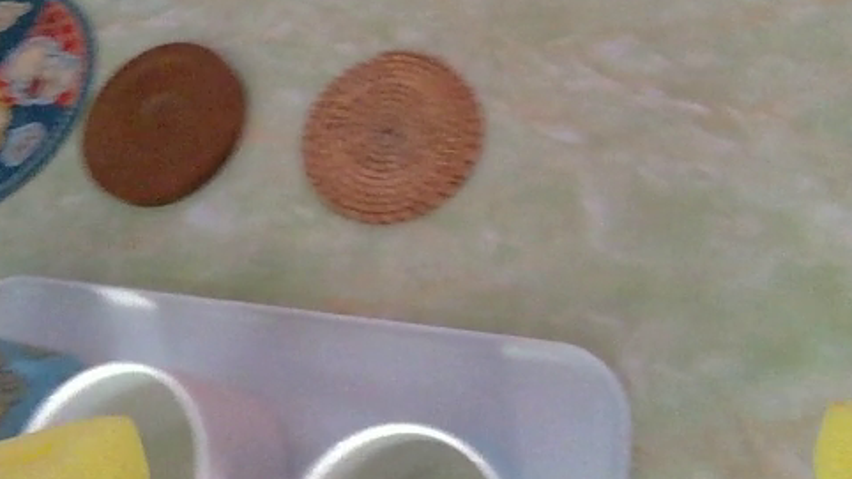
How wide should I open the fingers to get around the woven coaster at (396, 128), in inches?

Edge to edge, the woven coaster at (396, 128) spans 4.1 in.

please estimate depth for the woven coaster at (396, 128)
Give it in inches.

Along the camera's viewing axis, the woven coaster at (396, 128) is 15.7 in out.

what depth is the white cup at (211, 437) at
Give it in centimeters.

Along the camera's viewing axis, the white cup at (211, 437) is 25.3 cm out.

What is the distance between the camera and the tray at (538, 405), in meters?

Measured from the camera, the tray at (538, 405) is 0.327 m away.

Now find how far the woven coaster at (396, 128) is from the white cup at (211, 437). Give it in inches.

The distance of the white cup at (211, 437) from the woven coaster at (396, 128) is about 7.8 in.

